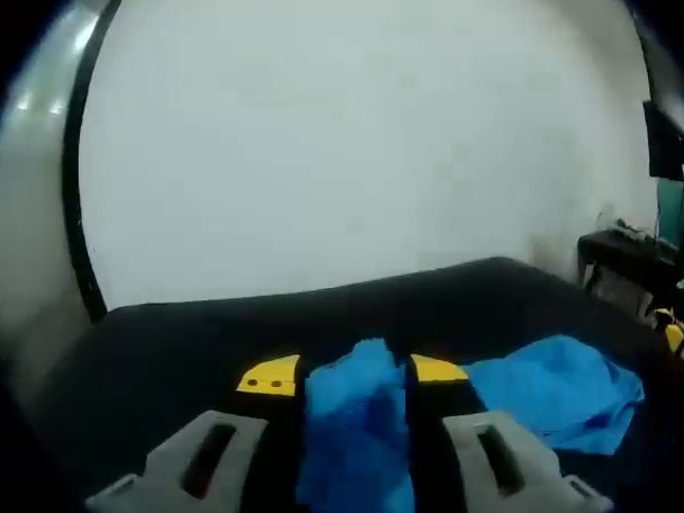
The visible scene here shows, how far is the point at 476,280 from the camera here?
18.79 inches

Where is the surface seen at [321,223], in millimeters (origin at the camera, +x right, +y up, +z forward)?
(-45, 71, 509)

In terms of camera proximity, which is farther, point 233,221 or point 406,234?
point 406,234

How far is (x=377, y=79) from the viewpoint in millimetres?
423

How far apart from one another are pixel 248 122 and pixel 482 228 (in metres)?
0.654

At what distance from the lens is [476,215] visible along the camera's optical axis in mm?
575

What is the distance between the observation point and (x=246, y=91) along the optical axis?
15.19 inches

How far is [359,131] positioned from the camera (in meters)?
0.459

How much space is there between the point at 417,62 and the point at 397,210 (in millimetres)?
390

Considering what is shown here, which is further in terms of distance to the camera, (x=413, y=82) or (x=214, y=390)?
(x=413, y=82)

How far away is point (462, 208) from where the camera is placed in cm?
56.1

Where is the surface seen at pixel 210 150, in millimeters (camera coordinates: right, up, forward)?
(-278, 222, 412)

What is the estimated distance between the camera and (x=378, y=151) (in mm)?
480

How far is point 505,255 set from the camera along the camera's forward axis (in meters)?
0.647

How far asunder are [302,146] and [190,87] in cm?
31.6

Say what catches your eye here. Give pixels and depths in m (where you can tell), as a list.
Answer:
- blue cloth (554, 389)
- black table (177, 341): 0.336 m
- white wall (357, 138): 0.464 m

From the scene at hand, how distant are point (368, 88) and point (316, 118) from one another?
138 millimetres

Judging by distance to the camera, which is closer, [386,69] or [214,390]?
[214,390]
